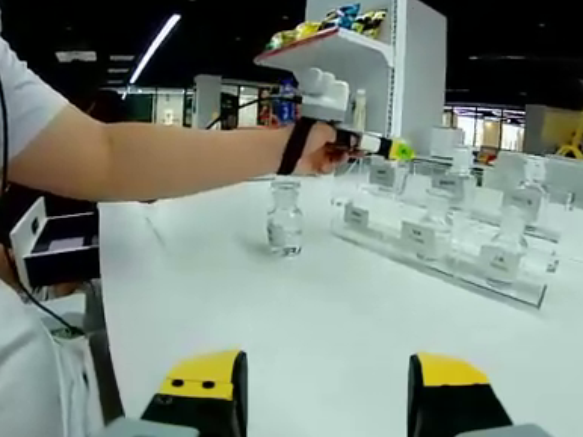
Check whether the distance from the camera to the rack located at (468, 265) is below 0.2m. no
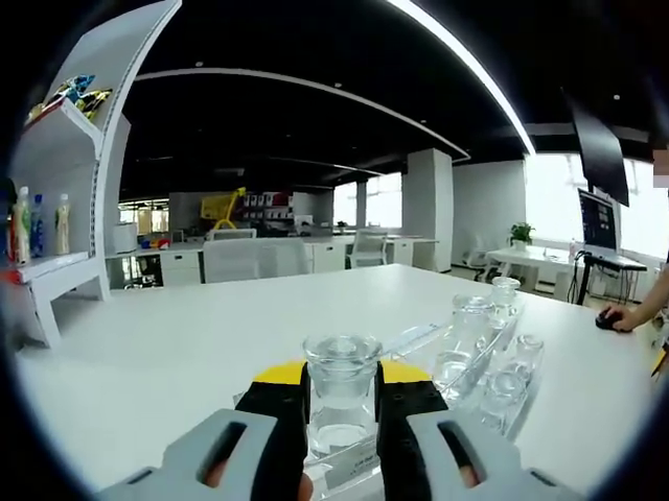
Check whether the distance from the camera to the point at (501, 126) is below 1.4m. no
